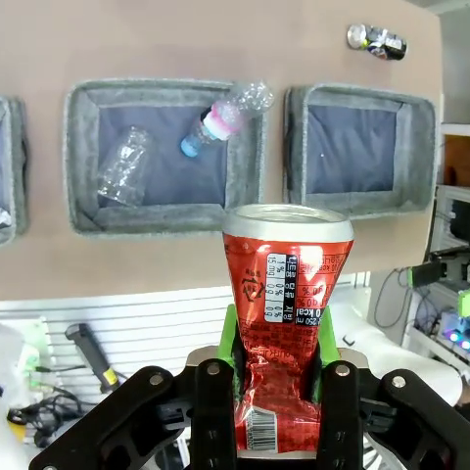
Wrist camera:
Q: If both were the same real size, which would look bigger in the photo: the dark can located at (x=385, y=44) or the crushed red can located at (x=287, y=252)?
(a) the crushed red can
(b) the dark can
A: a
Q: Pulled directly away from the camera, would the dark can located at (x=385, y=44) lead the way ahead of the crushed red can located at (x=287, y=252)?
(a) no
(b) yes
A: b
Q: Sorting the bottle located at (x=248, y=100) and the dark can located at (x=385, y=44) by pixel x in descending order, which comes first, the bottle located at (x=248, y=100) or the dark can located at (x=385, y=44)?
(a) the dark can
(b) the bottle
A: a
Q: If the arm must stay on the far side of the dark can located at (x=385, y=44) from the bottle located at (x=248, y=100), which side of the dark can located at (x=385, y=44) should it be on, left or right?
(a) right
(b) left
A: a
